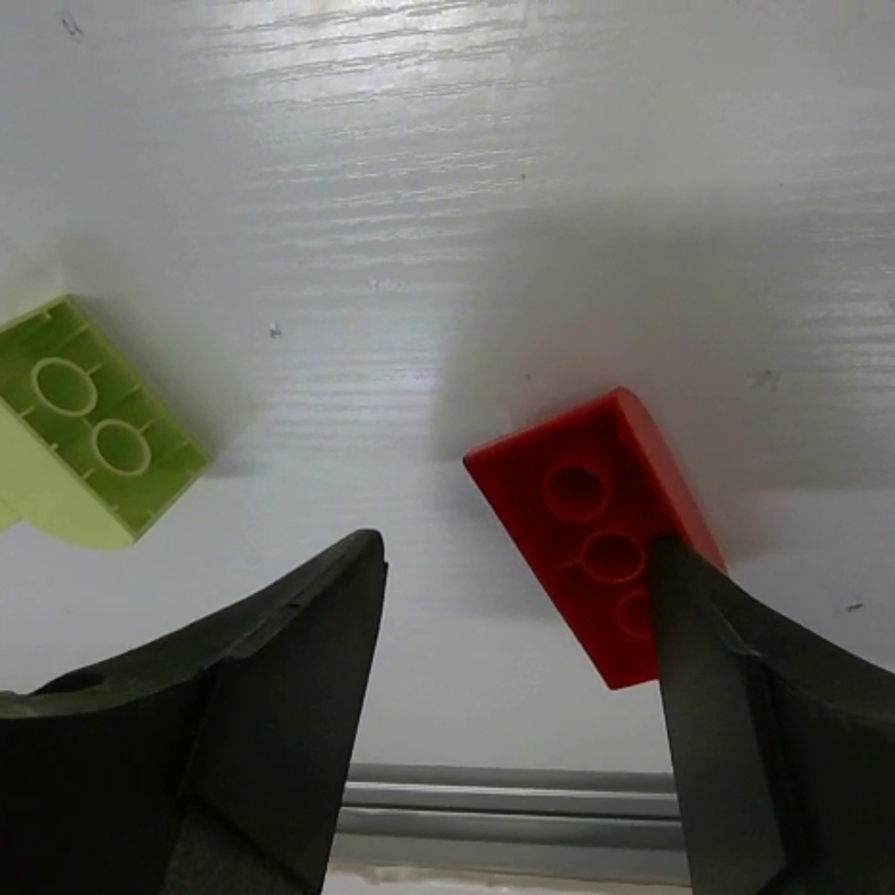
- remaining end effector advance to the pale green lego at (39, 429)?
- 15mm.
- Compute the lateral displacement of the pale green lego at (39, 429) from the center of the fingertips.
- Left by 93mm.
